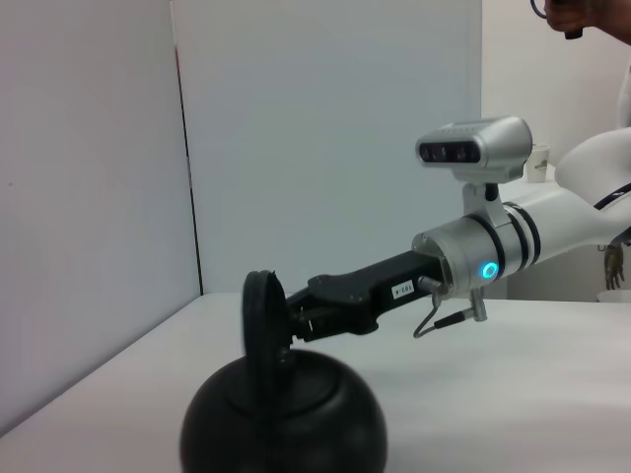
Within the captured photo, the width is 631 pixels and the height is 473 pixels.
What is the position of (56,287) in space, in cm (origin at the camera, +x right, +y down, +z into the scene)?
(-25.0, 4.8, 60.2)

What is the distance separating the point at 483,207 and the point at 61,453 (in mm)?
388

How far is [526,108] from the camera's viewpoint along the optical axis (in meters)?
2.33

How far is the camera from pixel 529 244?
457 mm

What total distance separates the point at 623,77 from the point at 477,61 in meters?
1.80

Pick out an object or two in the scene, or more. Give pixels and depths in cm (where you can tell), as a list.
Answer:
- handle [261, 319]
- round pot [287, 415]: 33.7 cm

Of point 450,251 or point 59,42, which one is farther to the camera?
point 59,42

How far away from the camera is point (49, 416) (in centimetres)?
55.7

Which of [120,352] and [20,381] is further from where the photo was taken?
[120,352]

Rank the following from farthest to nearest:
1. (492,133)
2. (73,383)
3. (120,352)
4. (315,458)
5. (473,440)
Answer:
(120,352), (73,383), (473,440), (492,133), (315,458)

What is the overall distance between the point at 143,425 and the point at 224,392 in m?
0.20

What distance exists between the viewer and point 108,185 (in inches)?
26.95

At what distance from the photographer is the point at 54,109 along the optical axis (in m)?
0.60

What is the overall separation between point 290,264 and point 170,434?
15.25 inches

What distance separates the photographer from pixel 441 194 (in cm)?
78.3

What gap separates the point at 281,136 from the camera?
823 mm

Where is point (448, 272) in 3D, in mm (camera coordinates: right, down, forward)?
(103, 25, 446)

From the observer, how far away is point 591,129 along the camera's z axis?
2269 millimetres
